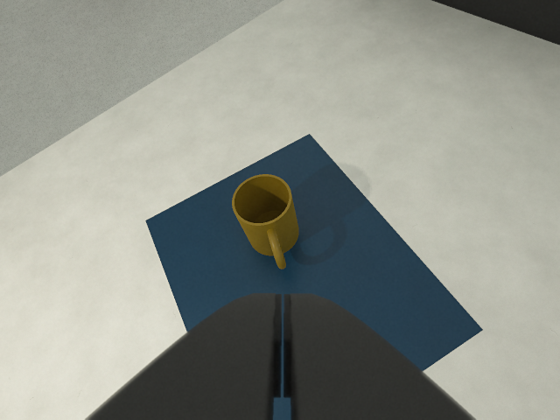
Q1. Let me know the depth of the point at x=159, y=96.
A1. 64.0 cm.

Q2. Tell me the distance from the viewpoint to the mug at pixel x=266, y=206.
A2. 45.2 cm.

Q3. Depth of the point at x=18, y=73 from the viewer?
A3. 206.9 cm.

